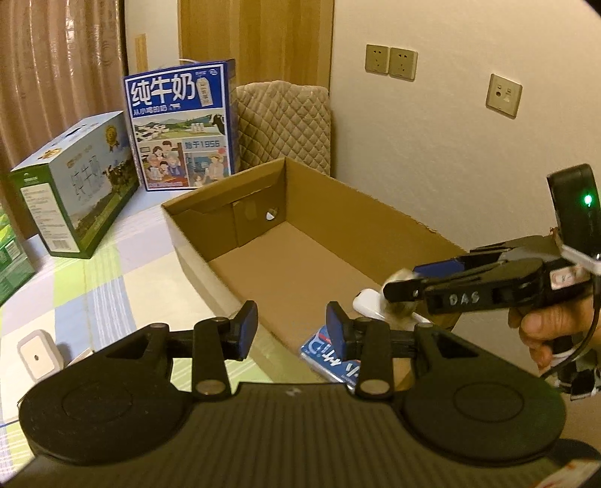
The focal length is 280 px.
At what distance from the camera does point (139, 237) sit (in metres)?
0.473

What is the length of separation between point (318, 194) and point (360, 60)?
23.11 inches

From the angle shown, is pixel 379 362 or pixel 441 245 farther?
pixel 441 245

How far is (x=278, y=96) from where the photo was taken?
0.686 meters

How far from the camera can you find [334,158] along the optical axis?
38.80 inches

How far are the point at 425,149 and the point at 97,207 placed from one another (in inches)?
32.06

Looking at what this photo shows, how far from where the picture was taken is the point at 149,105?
0.467 meters

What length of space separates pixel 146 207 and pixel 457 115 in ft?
2.561

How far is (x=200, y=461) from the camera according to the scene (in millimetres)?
37

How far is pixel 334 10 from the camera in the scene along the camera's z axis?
0.671 meters

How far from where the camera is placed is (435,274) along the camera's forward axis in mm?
260

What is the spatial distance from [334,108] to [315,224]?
0.609m

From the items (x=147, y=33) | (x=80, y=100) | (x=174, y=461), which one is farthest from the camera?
(x=80, y=100)

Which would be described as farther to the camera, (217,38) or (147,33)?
(147,33)

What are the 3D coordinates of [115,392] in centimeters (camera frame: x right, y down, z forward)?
(-4.3, 3.7, 5.0)

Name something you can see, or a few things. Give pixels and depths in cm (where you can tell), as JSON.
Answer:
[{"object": "quilted cushion", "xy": [286, 120], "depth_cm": 73.2}, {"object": "open cardboard box", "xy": [301, 233], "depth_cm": 48.8}, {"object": "blue packet", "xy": [331, 357]}]

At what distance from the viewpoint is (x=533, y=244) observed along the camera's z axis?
0.178 meters

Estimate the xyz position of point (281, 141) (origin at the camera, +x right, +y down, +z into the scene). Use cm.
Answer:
(-3.4, -27.3, 75.2)
